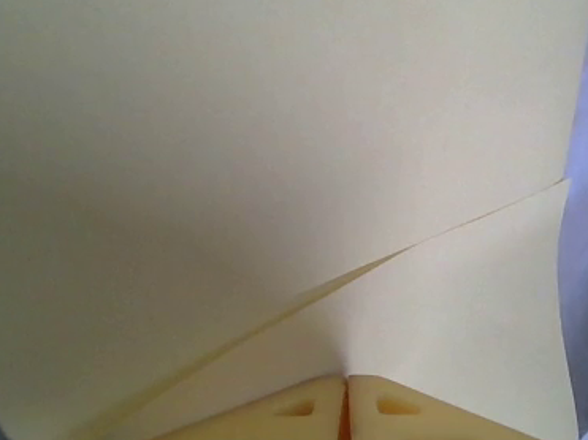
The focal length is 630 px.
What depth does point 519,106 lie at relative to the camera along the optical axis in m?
0.10

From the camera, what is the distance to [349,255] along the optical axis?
86mm

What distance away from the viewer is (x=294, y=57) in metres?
0.07

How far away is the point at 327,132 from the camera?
0.248 feet

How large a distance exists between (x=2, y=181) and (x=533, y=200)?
0.09 m

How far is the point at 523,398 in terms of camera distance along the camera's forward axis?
0.14 meters

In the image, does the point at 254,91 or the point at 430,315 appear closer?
the point at 254,91

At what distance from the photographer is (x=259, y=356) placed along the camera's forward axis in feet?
0.27

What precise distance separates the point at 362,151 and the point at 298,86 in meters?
0.01

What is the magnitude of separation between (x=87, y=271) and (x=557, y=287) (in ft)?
0.35

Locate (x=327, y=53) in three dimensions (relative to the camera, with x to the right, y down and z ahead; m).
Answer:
(0.004, -0.019, 0.071)

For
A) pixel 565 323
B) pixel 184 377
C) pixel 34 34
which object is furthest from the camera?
pixel 565 323

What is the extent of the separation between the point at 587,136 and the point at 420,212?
53 mm

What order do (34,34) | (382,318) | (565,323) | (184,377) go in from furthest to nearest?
(565,323) > (382,318) > (184,377) > (34,34)

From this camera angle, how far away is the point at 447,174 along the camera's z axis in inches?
3.74

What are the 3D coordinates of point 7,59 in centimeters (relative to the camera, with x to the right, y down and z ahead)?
(-2.3, -1.3, 5.1)

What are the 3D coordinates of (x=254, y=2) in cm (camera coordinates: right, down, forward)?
(-0.4, -2.2, 6.3)

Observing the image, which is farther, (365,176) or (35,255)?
(365,176)

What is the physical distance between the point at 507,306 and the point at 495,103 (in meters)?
0.04

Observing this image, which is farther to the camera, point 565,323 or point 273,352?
point 565,323

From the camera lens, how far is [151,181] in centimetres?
6.3

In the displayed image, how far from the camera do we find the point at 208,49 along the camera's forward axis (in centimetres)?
6.2

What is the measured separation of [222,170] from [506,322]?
0.261 ft
